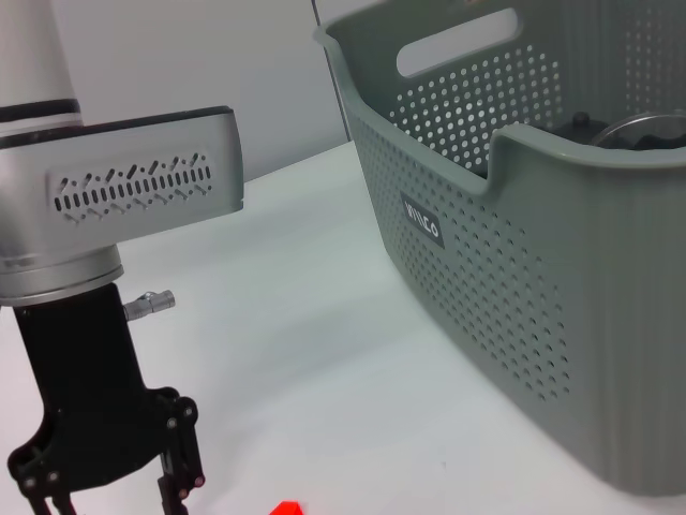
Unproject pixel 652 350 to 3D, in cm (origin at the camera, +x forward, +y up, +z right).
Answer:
(25.4, -3.4, 11.7)

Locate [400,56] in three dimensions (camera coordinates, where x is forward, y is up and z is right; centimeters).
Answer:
(78.0, 24.5, 6.1)

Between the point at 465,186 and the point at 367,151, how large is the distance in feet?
0.540

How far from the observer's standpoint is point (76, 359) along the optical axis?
0.280 meters

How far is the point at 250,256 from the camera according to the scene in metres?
0.611

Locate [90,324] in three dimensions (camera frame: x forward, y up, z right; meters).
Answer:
(0.280, -0.027, -0.111)

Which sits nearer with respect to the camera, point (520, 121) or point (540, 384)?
point (540, 384)

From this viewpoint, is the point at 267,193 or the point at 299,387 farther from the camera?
the point at 267,193

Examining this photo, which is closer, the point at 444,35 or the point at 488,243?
the point at 488,243

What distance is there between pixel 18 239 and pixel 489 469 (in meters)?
0.256

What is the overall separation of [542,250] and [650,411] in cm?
8.2

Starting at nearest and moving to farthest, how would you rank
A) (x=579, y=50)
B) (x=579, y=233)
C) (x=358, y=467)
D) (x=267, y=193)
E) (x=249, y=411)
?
1. (x=579, y=233)
2. (x=358, y=467)
3. (x=249, y=411)
4. (x=579, y=50)
5. (x=267, y=193)

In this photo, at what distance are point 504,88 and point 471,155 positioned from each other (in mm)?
62

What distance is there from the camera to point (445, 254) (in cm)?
37.5

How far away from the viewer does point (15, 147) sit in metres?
0.253

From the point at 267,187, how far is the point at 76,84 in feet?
0.729

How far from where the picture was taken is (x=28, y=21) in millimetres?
264

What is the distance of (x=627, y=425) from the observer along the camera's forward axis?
28.4cm

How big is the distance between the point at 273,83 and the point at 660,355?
1.910ft

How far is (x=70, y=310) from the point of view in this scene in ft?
0.905

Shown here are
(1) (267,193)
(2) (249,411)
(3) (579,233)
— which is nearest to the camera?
(3) (579,233)

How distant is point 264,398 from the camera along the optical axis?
444mm

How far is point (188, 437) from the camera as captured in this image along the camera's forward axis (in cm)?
32.2
